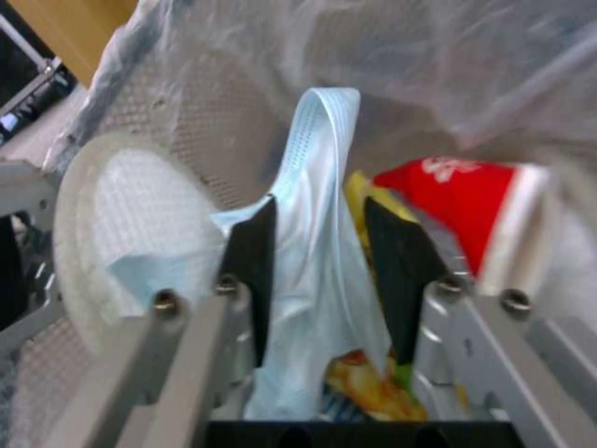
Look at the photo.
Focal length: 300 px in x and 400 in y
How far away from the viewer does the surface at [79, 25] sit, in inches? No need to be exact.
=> That's 16 in.
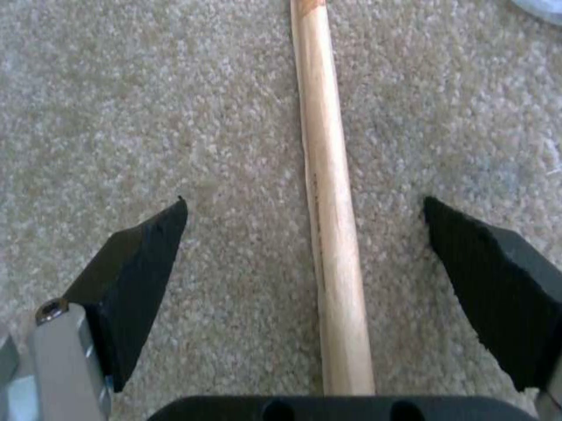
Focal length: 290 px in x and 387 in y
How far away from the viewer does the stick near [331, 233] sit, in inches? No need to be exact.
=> That's 5 in.
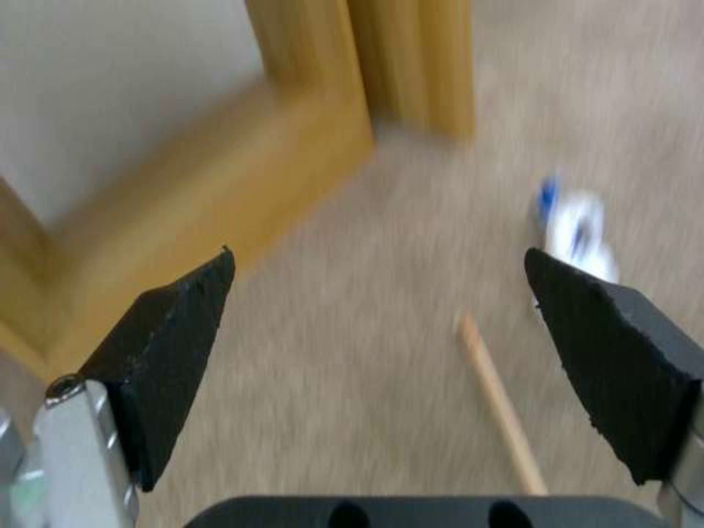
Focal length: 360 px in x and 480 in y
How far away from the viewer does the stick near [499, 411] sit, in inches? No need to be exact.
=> That's 12 in.
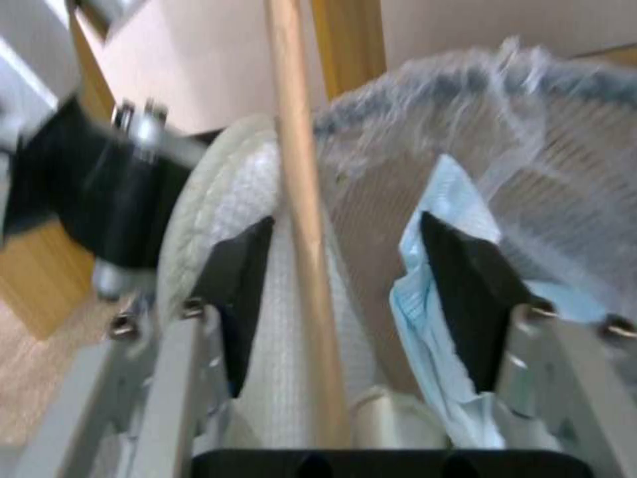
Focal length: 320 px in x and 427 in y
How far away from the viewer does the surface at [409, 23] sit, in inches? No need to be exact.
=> That's 29 in.
